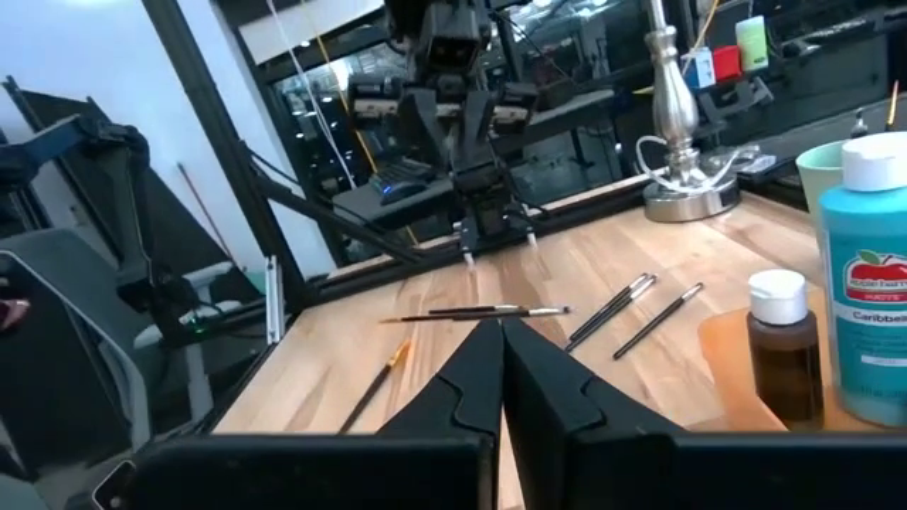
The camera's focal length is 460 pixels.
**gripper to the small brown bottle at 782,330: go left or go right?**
Right

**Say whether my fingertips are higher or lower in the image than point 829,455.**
Higher

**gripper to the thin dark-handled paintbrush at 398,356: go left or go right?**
Left

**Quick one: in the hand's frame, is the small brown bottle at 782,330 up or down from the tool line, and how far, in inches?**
Down: 2.8 in

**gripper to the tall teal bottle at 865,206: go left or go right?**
Right

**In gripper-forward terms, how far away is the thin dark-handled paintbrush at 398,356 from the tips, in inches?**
14.0 in

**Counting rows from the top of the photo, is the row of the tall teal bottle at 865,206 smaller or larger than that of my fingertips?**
Smaller

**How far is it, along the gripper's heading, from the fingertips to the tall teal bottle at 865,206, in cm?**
12.3 cm

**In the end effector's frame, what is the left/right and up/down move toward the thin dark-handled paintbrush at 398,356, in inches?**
Left: 3.3 in and down: 9.4 in

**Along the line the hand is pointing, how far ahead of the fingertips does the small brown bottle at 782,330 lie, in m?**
0.125 m

